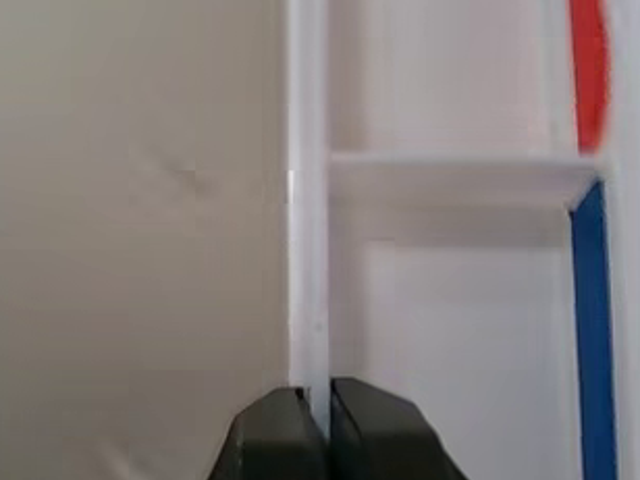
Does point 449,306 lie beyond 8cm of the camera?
yes
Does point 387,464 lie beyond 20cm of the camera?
no
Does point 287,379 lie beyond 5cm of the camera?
yes
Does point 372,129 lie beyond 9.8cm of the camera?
yes
